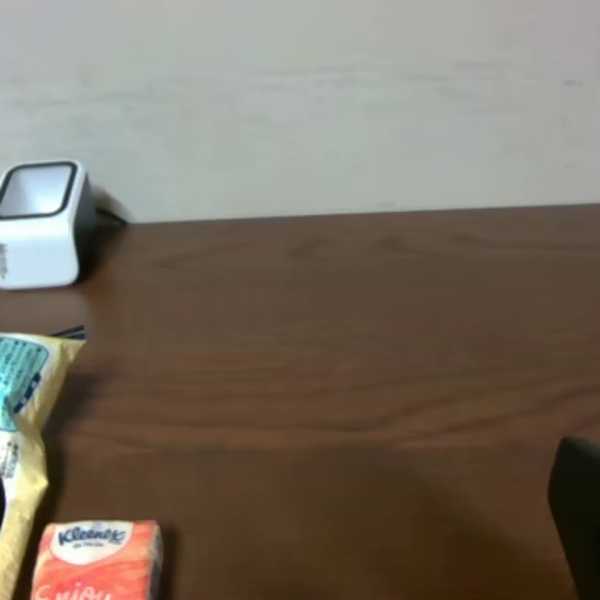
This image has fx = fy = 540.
- Fingertips to the orange tissue pack, what's the distance?
A) 11.8 in
B) 38.1 in
C) 6.6 in
D) 21.3 in
- C) 6.6 in
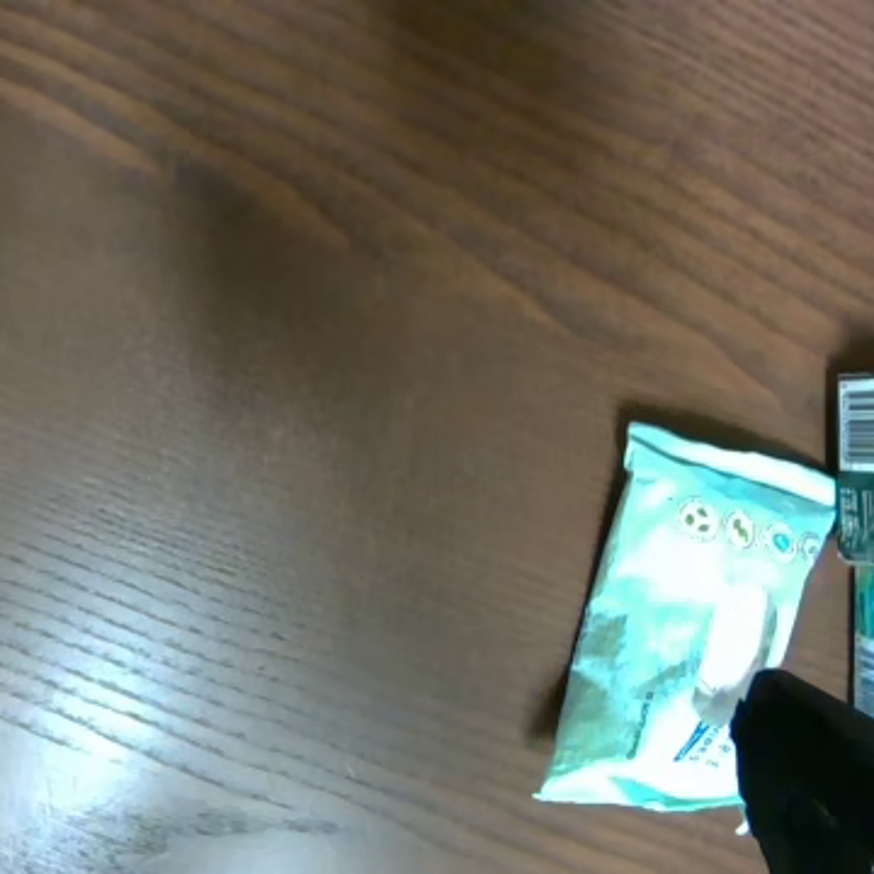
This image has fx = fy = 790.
- Fingertips to the barcode @ [865, 392], what's the distance?
A) 9.6 in
B) 20.5 in
- A) 9.6 in
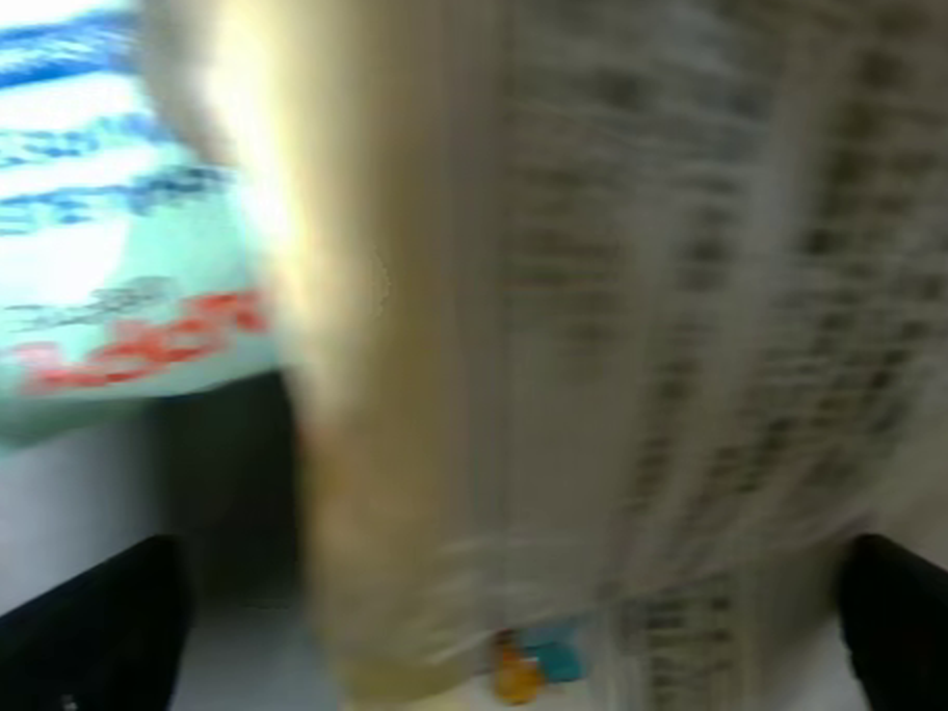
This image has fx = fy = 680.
- Fingertips to the white-green package, what's the distance?
A) 1.6 in
B) 2.6 in
- B) 2.6 in
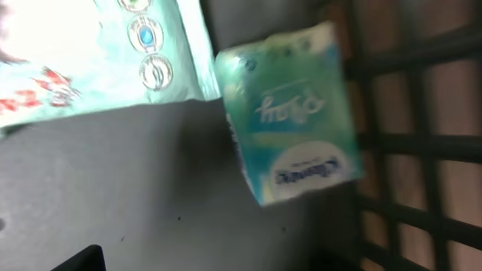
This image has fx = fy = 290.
- Fingertips to the white-green package @ [278, 74], what's the distance?
A) 5.2 in
B) 8.2 in
C) 3.3 in
- C) 3.3 in
